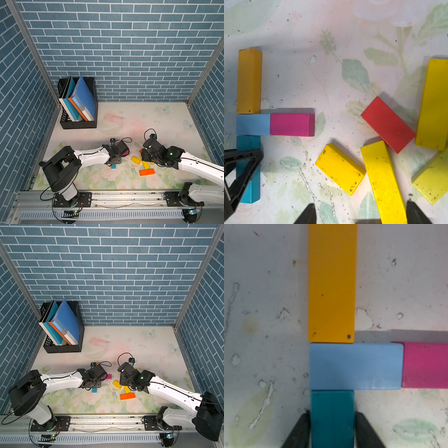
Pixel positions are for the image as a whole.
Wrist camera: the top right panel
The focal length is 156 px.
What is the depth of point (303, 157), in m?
0.220
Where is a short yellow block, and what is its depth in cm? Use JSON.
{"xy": [340, 168], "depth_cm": 19.0}
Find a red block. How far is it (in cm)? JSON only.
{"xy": [388, 124], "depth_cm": 17.8}
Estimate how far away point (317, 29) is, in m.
0.222
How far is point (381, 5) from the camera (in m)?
0.200
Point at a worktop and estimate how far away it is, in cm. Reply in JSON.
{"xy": [289, 76], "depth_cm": 23.0}
